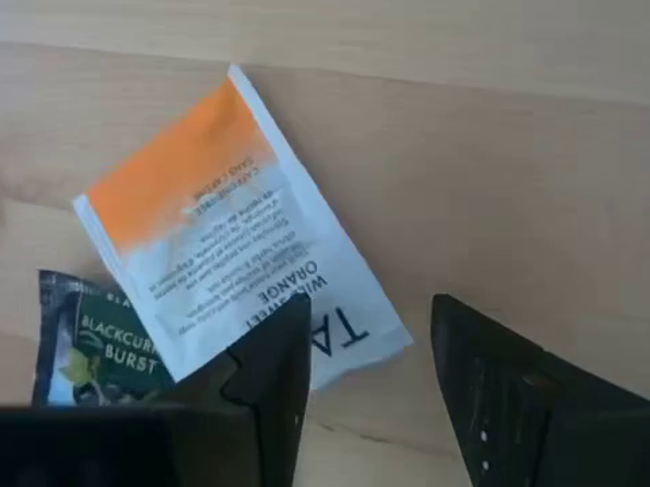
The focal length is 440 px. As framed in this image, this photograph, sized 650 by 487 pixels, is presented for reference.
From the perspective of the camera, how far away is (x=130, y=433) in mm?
35

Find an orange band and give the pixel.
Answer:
(183, 160)

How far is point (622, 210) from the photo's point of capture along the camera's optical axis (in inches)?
3.68

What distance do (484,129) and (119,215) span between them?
0.100m

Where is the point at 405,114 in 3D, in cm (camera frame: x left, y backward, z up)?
(-1.9, -10.4, 3.1)

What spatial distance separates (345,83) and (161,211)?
0.060 m

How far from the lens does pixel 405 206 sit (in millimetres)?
107

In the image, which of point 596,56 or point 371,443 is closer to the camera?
point 596,56

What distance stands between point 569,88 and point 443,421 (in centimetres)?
8.4

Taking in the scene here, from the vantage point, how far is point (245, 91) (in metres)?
0.113

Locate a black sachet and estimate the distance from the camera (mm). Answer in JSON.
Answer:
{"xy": [102, 355], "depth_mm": 131}

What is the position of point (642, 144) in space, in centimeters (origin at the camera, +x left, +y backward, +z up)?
(-6.8, -9.1, 2.1)

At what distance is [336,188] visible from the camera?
0.111 meters

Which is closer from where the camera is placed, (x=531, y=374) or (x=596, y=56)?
(x=531, y=374)

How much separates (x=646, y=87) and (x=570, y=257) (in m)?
0.039

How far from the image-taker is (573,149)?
0.311 ft

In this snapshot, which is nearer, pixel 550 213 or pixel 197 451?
pixel 197 451

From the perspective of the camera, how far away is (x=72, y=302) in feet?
0.437

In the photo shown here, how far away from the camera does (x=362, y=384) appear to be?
0.116m
